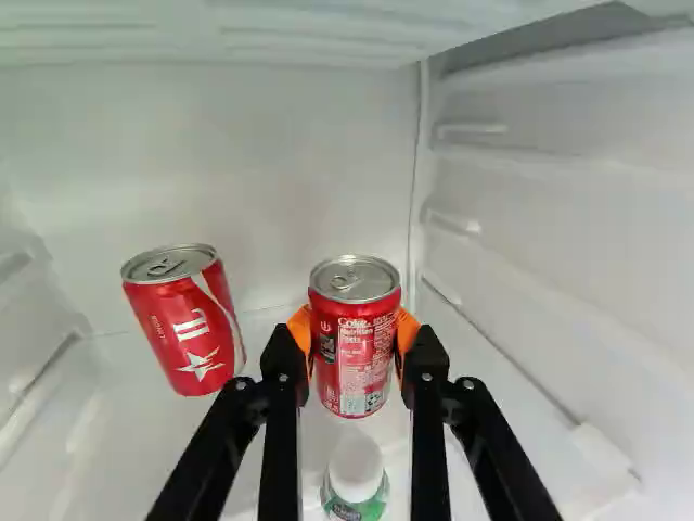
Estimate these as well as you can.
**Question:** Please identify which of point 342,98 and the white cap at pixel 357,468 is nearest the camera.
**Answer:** white cap at pixel 357,468

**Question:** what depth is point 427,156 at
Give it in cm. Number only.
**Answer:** 29.3

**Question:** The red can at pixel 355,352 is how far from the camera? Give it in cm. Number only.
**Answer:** 15.1

